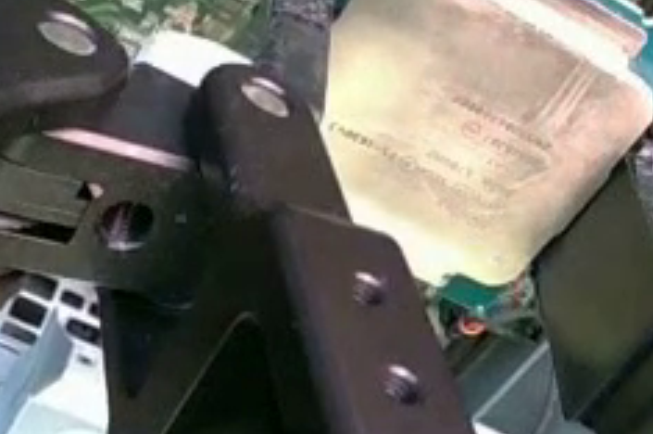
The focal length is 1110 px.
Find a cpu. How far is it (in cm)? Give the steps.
Position in the image: (490, 107)
Edges: (330, 21), (598, 185)
Size in pixels = √((598 − 330)² + (185 − 21)²) = 314 px
Physical size ≈ 4.3 cm
Depth = focal length × physical size ÷ size in pixels = 1110 × 4.3 ÷ 314 = 15.2 cm
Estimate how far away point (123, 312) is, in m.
0.11
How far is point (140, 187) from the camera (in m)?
0.10
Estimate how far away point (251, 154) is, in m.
0.10
